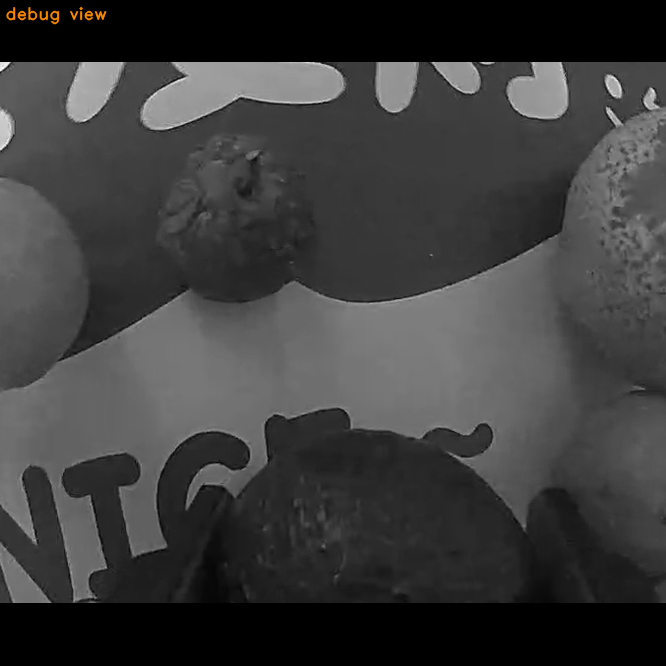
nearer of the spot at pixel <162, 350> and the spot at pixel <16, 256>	The spot at pixel <16, 256>
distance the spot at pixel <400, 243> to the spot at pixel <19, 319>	3.4 in
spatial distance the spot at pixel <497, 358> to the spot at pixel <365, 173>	2.2 in
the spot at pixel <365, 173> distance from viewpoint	5.5 in
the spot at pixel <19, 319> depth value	3.6 in
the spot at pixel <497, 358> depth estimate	5.7 in
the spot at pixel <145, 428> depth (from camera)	4.9 in
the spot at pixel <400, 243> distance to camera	5.5 in
